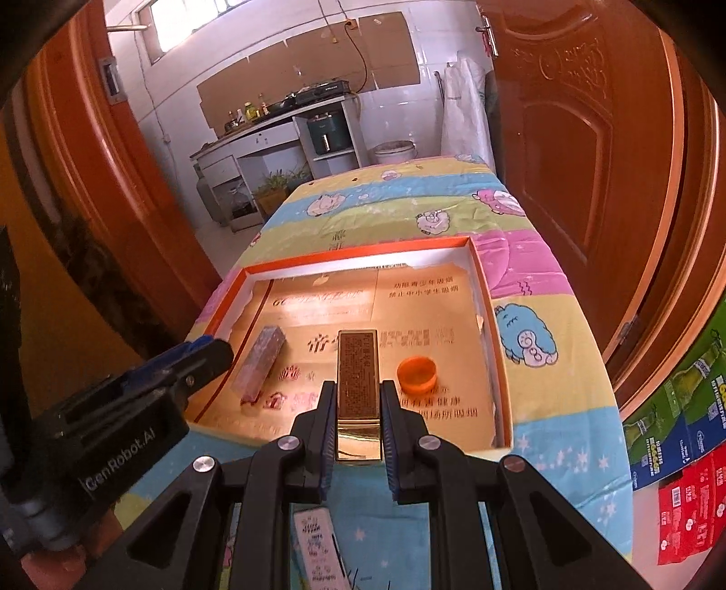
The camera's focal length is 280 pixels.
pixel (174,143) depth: 1.86 m
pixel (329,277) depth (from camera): 0.34 m
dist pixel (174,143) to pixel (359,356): 3.05 m
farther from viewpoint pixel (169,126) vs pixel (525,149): Pixel (169,126)
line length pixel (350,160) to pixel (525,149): 1.29 m
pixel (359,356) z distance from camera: 0.12 m
